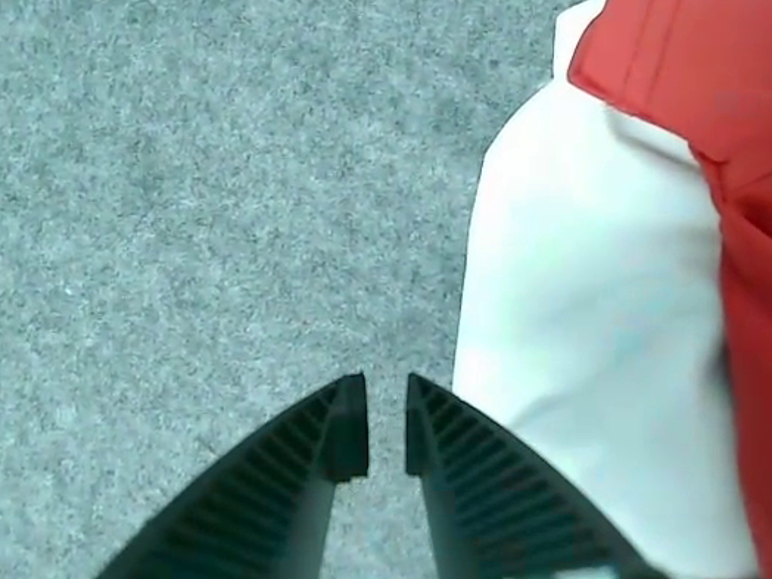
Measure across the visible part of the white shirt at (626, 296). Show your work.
True size ~ 6.5 cm
Edge pixels: (459, 315), (719, 287)
Size in the image = sqrt((719 - 459)**2 + (315 - 287)**2) = 262 px
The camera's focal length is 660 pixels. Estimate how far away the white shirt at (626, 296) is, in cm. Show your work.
Depth = focal length * true size / size in the image = 660 * 6.5 / 262 = 16.4 cm
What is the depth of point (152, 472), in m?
0.240
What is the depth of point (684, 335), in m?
0.152
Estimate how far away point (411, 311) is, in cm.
22.1
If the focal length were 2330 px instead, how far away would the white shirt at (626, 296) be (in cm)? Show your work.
Depth = focal length * true size / size in the image = 2330 * 6.5 / 262 = 57.8 cm
